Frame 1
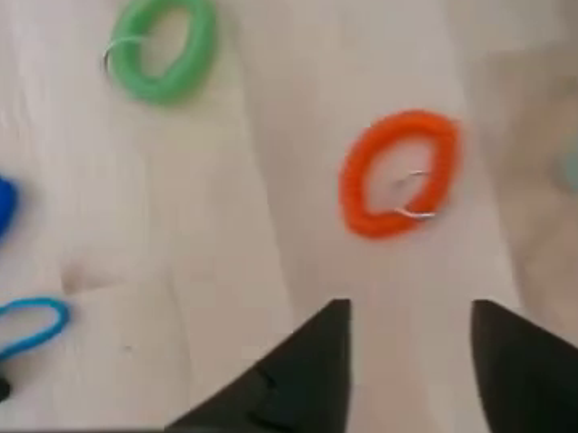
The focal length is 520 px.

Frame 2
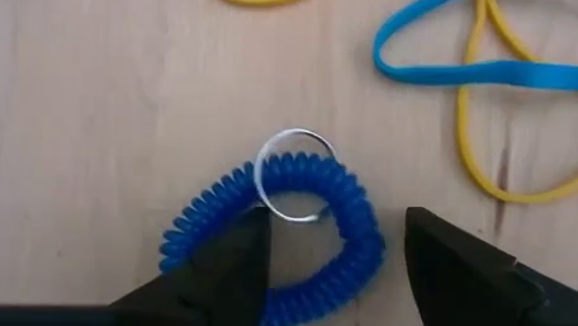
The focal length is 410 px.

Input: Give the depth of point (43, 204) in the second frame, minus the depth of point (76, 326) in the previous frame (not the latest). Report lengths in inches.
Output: -4.7 in
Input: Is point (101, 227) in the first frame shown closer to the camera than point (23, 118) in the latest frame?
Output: no
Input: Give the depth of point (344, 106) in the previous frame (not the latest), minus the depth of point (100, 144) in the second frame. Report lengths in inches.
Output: 4.1 in
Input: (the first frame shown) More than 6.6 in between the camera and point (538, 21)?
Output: yes
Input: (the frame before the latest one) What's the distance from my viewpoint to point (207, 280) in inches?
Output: 8.9 in
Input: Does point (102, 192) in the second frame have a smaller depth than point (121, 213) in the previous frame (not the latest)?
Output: yes
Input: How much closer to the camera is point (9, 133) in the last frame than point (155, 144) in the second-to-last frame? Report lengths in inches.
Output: 4.6 in
